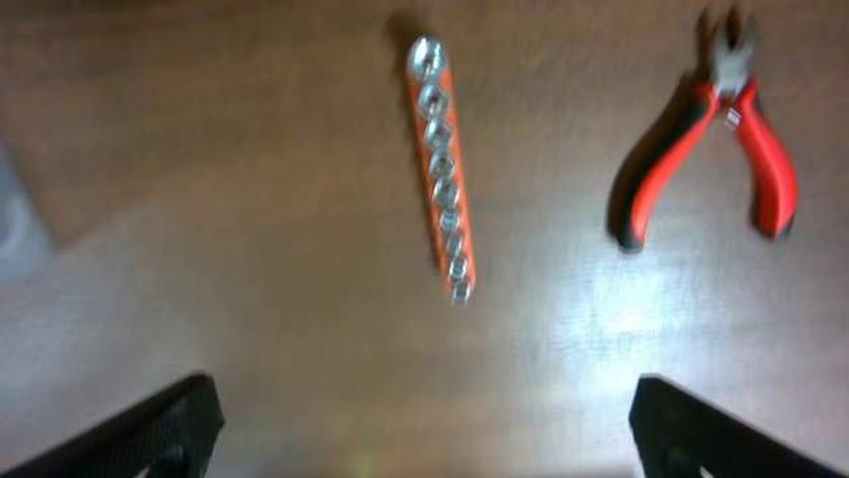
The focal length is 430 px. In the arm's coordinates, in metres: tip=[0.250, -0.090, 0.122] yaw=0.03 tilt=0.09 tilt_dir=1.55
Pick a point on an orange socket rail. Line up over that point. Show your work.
Orange socket rail: pixel (429, 71)
Where the gripper would land: (421, 218)
Error right in the picture ≈ 0.003 m
Error up in the picture ≈ 0.070 m
Picture right, in the arm's axes = (cos(yaw), sin(yaw)) = (cos(0.03), sin(0.03)) = (1.000, 0.030)
Picture up, in the arm's axes = (-sin(yaw), cos(yaw)) = (-0.030, 1.000)
Move = error right × picture right + error up × picture up = 0.003 × (1.000, 0.030) + 0.070 × (-0.030, 1.000) = (0.001, 0.070) m
Target = tip + move = (0.250, -0.090) + (0.001, 0.070) = (0.251, -0.020) m
Length of the move = √(0.001² + 0.070²) = 0.070 m
Already lined up (within 0.02 m)? 0.070 ≥ 0.02, so no
